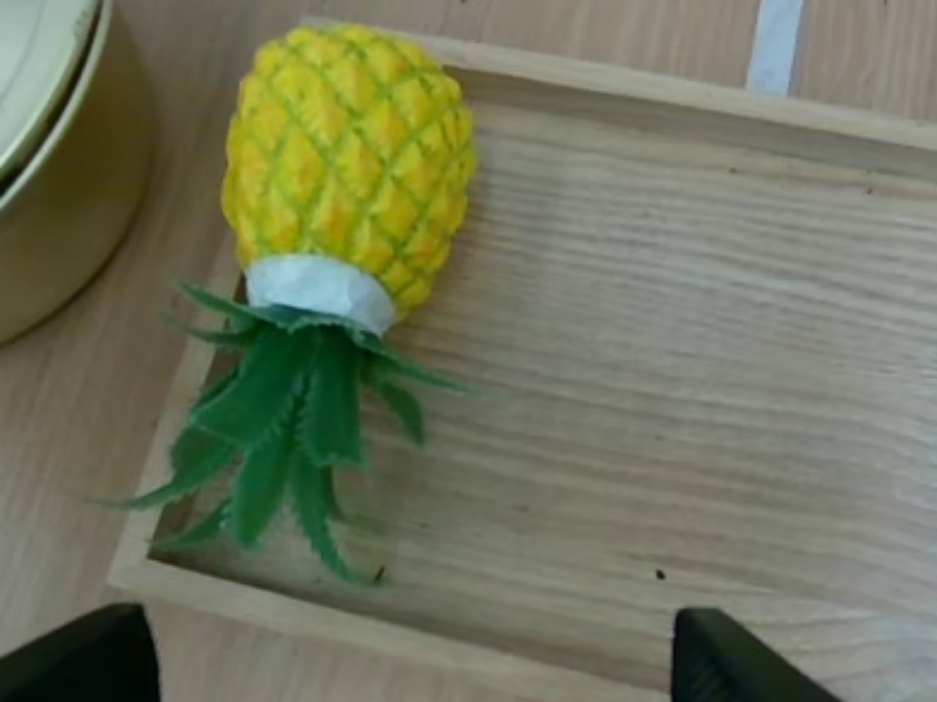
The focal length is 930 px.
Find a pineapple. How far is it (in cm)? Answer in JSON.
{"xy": [351, 154], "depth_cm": 19.7}
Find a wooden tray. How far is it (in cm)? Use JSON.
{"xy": [904, 394], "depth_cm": 23.2}
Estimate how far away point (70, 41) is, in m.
0.199
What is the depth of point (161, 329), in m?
0.261
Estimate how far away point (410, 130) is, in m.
0.203
